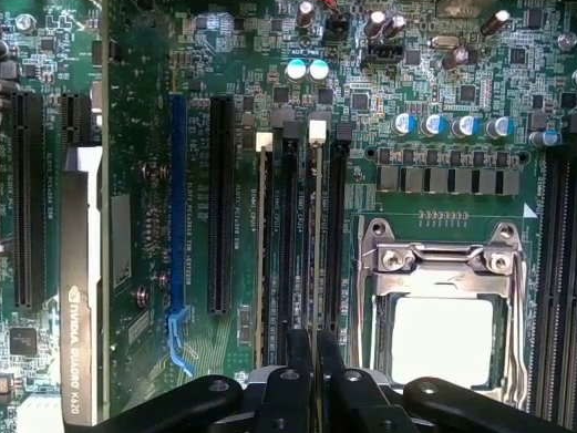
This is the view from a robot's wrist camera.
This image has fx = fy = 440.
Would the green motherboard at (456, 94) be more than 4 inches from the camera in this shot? yes
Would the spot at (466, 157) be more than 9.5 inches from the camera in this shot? no
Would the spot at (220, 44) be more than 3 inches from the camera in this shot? yes
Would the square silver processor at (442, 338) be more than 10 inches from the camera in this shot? no
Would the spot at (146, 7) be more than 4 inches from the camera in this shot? yes
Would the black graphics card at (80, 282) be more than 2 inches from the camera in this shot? yes
